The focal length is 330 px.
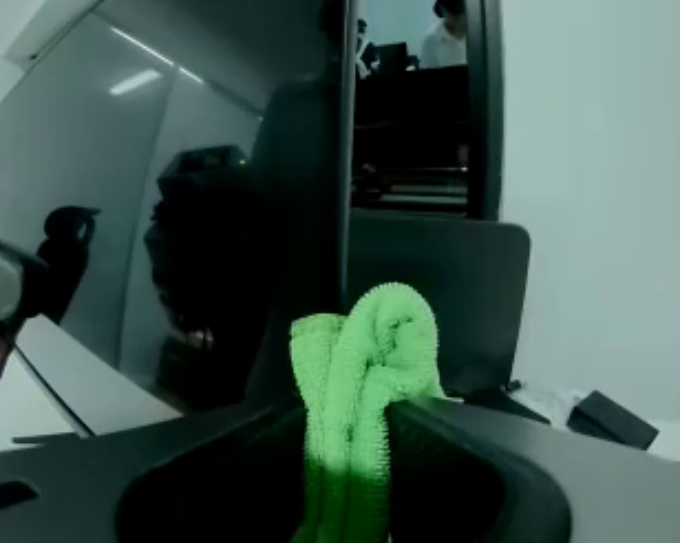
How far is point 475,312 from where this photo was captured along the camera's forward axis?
386 millimetres

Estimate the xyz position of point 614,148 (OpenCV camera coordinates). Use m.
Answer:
(0.327, -0.138, 0.306)

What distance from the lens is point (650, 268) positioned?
1.068 ft

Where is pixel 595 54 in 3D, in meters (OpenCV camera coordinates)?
(0.301, -0.248, 0.279)

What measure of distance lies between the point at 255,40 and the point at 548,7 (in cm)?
39.7

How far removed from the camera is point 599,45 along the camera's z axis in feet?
0.893

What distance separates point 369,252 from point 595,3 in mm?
427

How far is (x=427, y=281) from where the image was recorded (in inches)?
15.84

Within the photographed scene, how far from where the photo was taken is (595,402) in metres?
0.310

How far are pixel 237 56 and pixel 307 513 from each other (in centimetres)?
17.2

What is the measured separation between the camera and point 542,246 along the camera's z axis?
382 millimetres

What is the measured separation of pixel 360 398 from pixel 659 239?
451 millimetres

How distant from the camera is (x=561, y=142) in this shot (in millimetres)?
332

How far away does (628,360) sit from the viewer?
37.0 cm

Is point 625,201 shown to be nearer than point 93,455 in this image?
No

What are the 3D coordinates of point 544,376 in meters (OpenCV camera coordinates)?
(0.293, 0.159, 0.432)

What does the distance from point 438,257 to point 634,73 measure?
0.331 meters

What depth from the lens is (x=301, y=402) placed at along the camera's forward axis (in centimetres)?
9.3

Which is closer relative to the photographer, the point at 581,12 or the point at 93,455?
the point at 93,455

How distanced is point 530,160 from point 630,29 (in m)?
0.208

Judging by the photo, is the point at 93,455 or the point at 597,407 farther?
the point at 597,407
